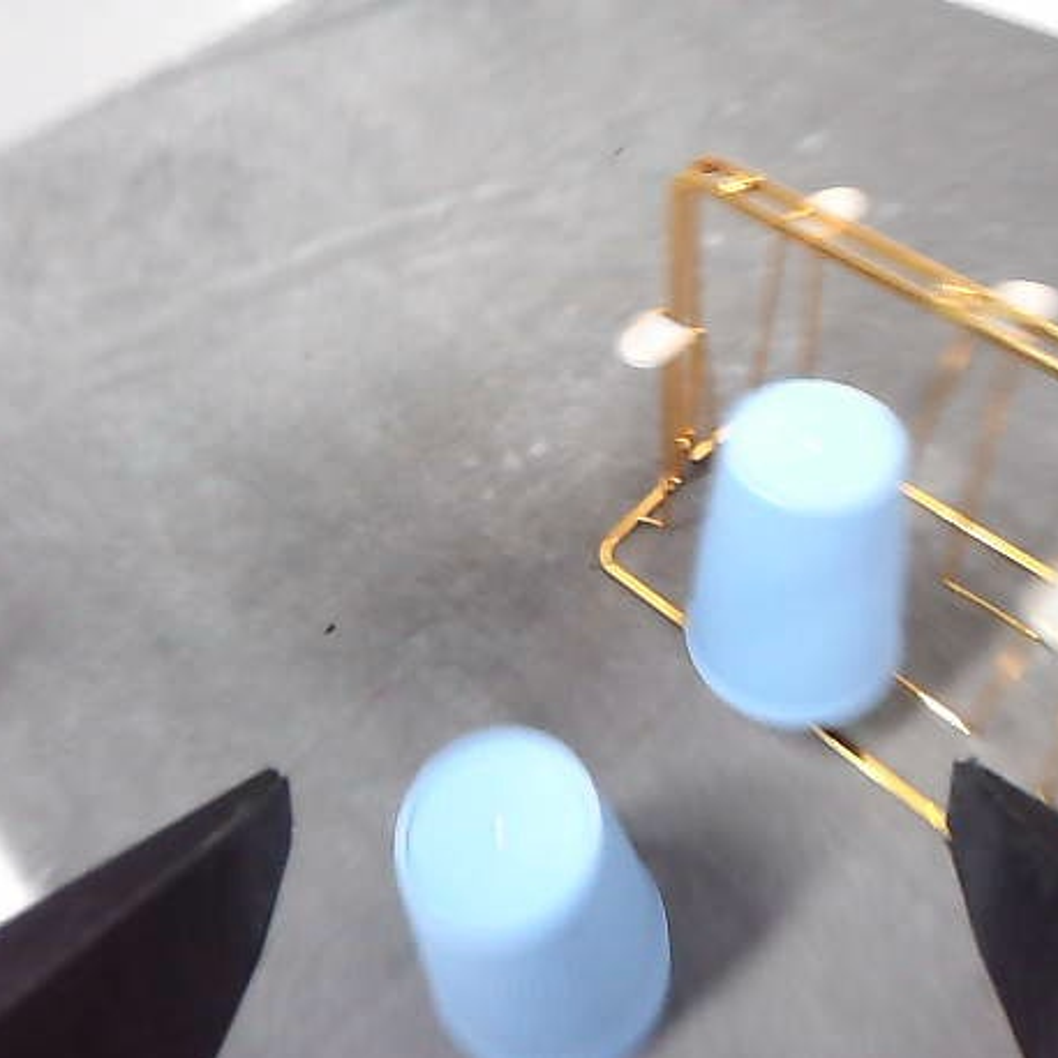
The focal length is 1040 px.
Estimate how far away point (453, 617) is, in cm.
47.0
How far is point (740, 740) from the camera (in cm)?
42.7
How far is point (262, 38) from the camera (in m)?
0.768
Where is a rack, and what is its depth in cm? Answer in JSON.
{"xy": [971, 324], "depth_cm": 31.8}
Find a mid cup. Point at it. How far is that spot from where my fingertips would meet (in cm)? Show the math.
Where the fingertips would meet: at (627, 801), depth ≈ 12.3 cm
Mid cup: at (798, 557), depth ≈ 32.4 cm
Ahead = object depth − fingertip depth = 32.4 − 12.3 = 20.1 cm
Right of the fingertips ≈ 5.5 cm
Down from the fingertips ≈ -2.8 cm
Total distance = √(ahead² + right² + down²) = √(20.1² + 5.5² + (-2.8)²) = 21.0 cm
